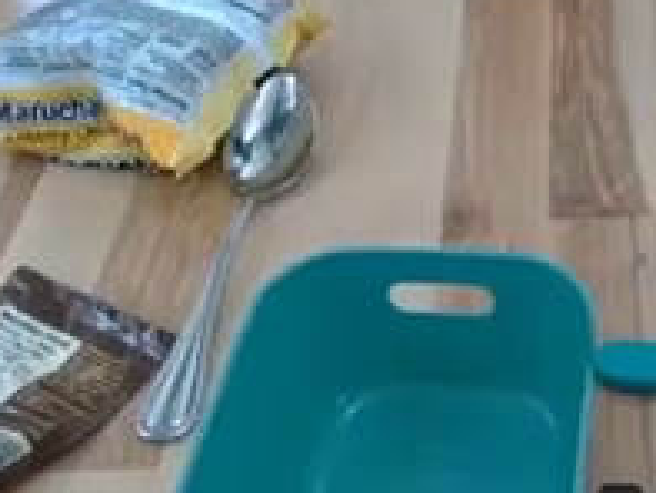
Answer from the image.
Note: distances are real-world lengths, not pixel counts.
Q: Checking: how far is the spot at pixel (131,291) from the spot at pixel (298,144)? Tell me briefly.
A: Somewhere around 0.091 metres.
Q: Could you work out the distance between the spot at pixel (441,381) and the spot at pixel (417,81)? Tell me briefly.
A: Roughly 0.190 metres.
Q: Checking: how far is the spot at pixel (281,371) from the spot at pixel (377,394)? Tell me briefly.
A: Straight line: 0.043 metres.
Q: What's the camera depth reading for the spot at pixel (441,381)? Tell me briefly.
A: Roughly 0.363 metres.
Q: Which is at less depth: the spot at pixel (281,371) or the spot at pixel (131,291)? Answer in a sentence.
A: The spot at pixel (281,371) is in front.
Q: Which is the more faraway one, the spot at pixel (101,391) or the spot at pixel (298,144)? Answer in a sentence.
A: The spot at pixel (298,144), it's more distant.
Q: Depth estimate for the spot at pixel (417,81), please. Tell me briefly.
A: Estimated at 0.510 metres.
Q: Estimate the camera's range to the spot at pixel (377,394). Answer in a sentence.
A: The camera is 0.367 metres from the spot at pixel (377,394).
